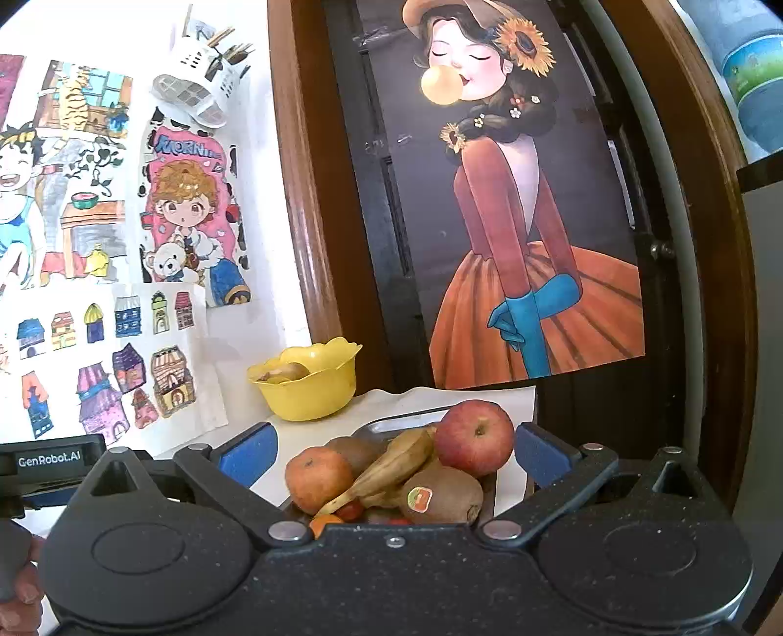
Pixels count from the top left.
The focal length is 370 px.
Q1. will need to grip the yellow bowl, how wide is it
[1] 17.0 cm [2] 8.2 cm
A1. 1

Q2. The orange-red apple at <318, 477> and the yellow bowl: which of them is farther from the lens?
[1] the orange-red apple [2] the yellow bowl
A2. 2

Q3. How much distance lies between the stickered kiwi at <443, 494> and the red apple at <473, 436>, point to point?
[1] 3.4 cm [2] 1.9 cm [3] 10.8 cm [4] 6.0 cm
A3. 4

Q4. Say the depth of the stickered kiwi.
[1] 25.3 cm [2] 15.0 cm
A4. 1

